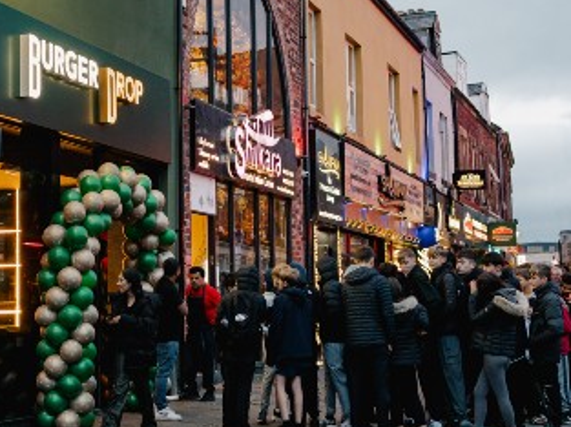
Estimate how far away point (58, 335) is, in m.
11.703
